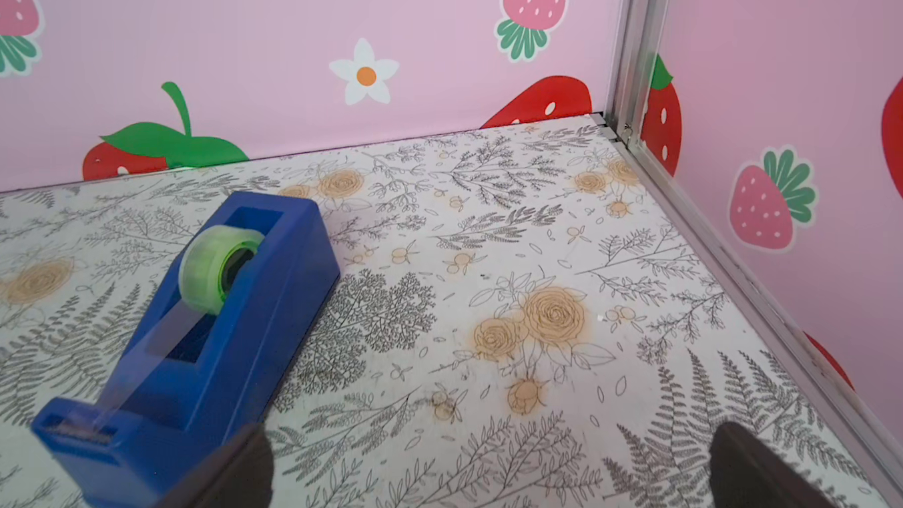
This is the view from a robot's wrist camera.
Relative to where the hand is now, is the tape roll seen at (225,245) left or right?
left

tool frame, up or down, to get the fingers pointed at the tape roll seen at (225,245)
Down

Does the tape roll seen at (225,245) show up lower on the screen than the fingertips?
No

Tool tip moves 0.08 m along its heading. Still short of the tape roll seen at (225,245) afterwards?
Yes

